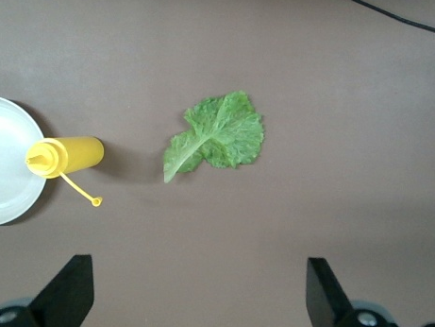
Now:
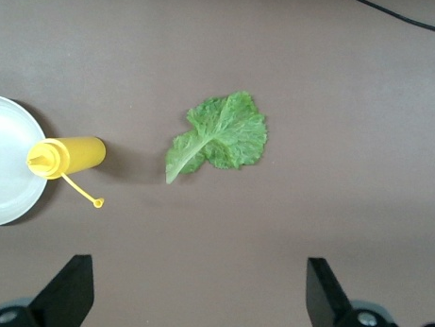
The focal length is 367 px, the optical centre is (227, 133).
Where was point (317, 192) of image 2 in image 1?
[314, 190]
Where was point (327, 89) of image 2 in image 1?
[323, 88]
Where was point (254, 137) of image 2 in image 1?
[251, 136]
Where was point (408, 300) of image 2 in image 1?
[404, 297]
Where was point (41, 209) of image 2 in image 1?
[40, 208]
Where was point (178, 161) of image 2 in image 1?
[176, 160]
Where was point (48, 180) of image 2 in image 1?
[47, 180]
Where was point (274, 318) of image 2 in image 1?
[271, 317]
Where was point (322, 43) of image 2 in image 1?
[318, 42]
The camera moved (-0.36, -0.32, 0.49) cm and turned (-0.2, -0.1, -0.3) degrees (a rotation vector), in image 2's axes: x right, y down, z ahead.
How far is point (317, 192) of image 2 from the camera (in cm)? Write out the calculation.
Match in image 1: (314, 190)
Lens distortion: small
Corrected for the turn = (314, 190) rotated by (0.2, 0.1, 0.3) degrees = (314, 189)
Parallax in x = 314 - 317 = -3 px, too small to triangulate
Depth ≈ 56.7 cm
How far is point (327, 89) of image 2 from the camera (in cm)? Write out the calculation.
Match in image 1: (323, 88)
Lens distortion: small
Corrected for the turn = (323, 88) rotated by (0.2, 0.1, 0.3) degrees = (324, 87)
Parallax in x = 324 - 327 = -3 px, too small to triangulate
Depth ≈ 56.2 cm
